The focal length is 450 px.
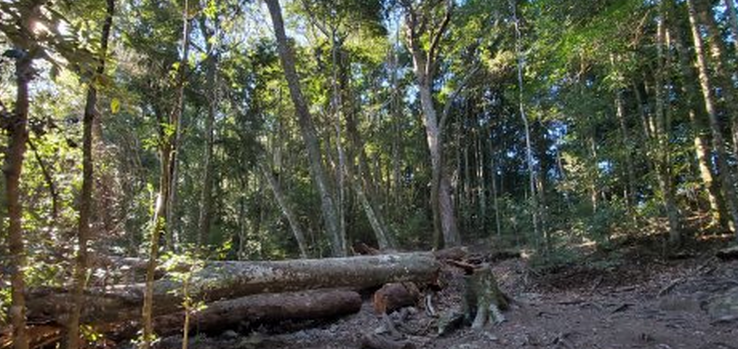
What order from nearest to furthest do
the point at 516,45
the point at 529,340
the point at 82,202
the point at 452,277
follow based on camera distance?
the point at 82,202, the point at 529,340, the point at 452,277, the point at 516,45

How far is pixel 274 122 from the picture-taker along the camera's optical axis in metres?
23.3

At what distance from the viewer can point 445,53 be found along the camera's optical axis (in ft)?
60.9

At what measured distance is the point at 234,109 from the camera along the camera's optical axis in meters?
16.9

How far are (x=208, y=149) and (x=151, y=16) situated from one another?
4.21 meters

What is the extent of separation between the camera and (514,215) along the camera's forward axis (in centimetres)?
1111

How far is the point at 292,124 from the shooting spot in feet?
79.7

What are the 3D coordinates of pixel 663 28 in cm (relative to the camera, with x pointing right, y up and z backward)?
(668, 332, -1048)

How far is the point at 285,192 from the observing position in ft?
76.2

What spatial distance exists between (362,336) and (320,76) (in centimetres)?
1238

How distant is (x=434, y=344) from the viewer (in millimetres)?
5659

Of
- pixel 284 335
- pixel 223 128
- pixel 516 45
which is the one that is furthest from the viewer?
pixel 223 128

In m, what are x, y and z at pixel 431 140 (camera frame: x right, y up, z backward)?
(2.01, 1.11, -14.63)

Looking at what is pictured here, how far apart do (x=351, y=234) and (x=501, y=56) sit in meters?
11.1

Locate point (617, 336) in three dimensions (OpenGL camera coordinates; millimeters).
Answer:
(2893, -1901, -5266)

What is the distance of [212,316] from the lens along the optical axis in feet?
20.0

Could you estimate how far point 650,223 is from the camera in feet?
36.9

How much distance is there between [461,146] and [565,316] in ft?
72.3

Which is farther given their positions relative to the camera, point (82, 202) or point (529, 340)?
point (529, 340)

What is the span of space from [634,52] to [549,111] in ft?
9.73

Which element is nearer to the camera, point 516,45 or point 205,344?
point 205,344

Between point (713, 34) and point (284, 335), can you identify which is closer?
point (284, 335)

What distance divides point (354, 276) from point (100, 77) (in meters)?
6.29
